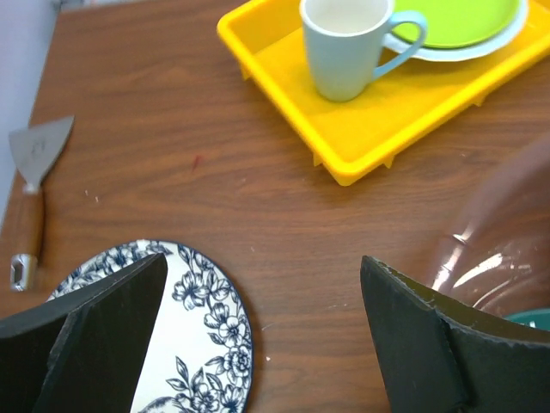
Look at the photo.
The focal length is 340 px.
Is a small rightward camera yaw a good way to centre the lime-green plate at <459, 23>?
Yes.
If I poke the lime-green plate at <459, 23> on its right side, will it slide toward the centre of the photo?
Yes.
